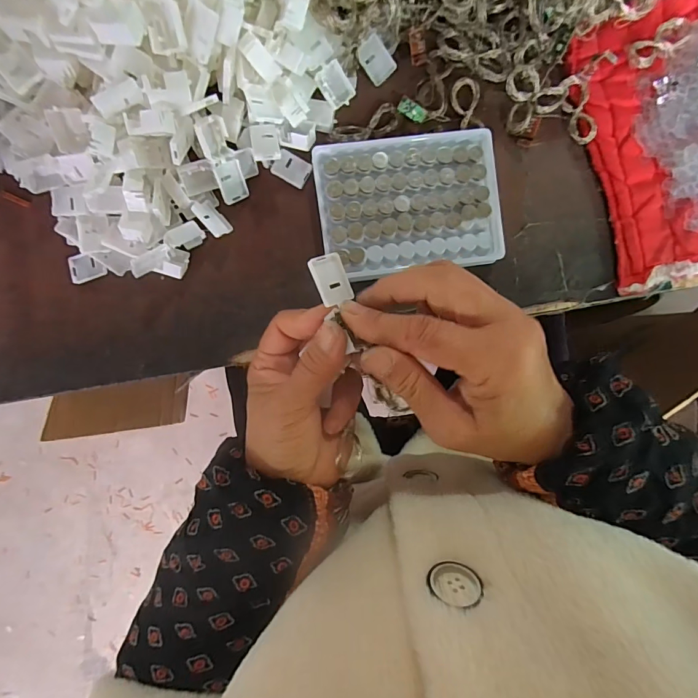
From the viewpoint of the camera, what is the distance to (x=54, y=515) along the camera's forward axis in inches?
39.86

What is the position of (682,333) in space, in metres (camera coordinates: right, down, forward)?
(0.582, -0.026, 0.712)

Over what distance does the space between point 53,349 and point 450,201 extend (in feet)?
1.03

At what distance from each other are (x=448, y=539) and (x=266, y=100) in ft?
0.94

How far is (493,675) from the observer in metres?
0.15

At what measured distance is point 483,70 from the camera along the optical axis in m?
0.29

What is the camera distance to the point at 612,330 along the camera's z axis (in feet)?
2.66

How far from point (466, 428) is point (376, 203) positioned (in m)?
0.17

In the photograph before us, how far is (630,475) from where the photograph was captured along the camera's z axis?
0.22 metres

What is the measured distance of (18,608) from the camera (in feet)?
3.32

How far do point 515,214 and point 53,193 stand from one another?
1.112 ft

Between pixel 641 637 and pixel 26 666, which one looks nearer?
pixel 641 637

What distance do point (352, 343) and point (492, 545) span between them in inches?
4.77

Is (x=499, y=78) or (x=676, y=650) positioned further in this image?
(x=499, y=78)

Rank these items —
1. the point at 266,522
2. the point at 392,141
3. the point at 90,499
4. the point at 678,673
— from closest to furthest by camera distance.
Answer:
the point at 678,673 → the point at 266,522 → the point at 392,141 → the point at 90,499

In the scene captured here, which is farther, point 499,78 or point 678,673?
point 499,78

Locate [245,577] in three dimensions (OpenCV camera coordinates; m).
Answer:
(-0.062, 0.137, 0.245)

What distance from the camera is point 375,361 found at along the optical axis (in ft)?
0.67

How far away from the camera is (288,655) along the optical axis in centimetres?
18.1

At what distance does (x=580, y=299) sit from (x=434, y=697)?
29.0 centimetres

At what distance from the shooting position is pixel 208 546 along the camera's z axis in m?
0.24

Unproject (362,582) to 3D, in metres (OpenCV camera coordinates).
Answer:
(0.007, 0.116, 0.203)

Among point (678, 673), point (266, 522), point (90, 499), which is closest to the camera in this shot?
point (678, 673)
